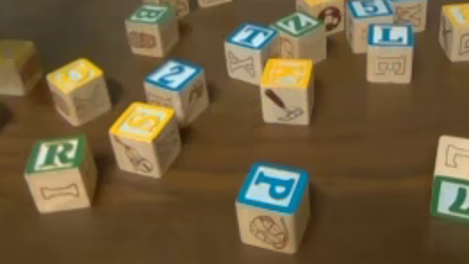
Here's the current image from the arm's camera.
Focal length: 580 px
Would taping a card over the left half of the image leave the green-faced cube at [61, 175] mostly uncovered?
no
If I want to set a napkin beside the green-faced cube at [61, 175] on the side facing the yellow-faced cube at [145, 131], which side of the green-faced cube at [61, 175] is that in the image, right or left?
right
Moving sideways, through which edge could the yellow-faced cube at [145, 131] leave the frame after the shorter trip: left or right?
left
